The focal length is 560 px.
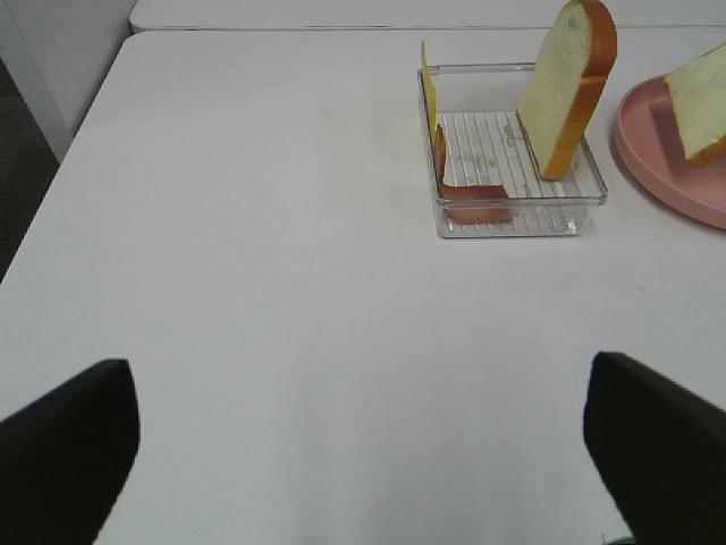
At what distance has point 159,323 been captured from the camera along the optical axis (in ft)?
1.356

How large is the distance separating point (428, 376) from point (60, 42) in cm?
45.8

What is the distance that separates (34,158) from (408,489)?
1.694m

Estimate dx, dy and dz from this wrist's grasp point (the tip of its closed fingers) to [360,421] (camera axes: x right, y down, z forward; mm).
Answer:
(0, 81, 244)

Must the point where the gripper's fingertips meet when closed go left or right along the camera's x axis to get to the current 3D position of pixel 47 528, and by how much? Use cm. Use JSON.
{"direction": "left", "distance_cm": 4.9}

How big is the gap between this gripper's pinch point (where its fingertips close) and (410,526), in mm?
242

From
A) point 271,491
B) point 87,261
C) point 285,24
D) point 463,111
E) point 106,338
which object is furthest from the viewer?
point 285,24

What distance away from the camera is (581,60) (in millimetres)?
443

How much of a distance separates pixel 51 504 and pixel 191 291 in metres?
0.352

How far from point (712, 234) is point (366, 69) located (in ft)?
1.240

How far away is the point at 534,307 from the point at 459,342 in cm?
6.7

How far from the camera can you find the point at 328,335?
1.334 ft

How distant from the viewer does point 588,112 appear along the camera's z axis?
0.457 metres

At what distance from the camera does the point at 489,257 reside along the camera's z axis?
456mm

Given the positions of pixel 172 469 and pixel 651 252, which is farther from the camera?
pixel 651 252

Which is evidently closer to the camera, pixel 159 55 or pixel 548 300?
pixel 548 300

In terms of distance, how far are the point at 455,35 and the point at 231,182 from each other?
0.343 meters

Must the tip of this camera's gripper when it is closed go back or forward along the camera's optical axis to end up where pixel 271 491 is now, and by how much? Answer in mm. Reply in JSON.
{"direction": "forward", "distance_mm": 216}

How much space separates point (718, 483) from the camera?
0.268 feet

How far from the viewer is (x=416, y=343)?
1.321 feet

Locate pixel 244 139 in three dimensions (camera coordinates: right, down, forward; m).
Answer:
(-0.114, -0.106, 0.551)

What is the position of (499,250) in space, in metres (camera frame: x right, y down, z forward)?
(0.114, 0.002, 0.461)

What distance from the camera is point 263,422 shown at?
0.364m

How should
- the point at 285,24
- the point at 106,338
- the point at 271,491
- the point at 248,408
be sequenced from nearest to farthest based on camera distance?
the point at 271,491 → the point at 248,408 → the point at 106,338 → the point at 285,24

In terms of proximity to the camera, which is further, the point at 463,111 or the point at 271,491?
the point at 463,111

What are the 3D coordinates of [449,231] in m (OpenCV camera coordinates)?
(0.075, -0.014, 0.469)

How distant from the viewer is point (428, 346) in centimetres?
40.1
